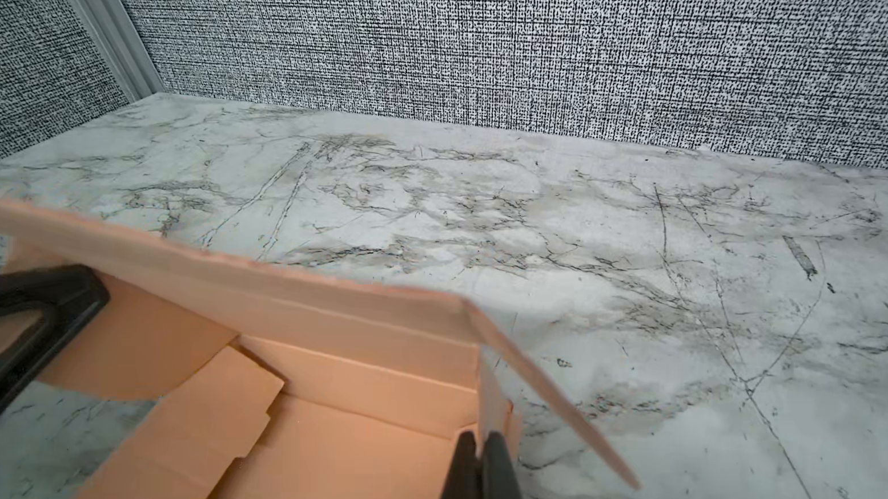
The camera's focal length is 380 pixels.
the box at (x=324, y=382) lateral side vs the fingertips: Left.
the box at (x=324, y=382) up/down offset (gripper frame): Down by 5.6 cm.
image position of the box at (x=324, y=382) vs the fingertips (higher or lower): Higher.
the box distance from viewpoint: 18.6 cm.
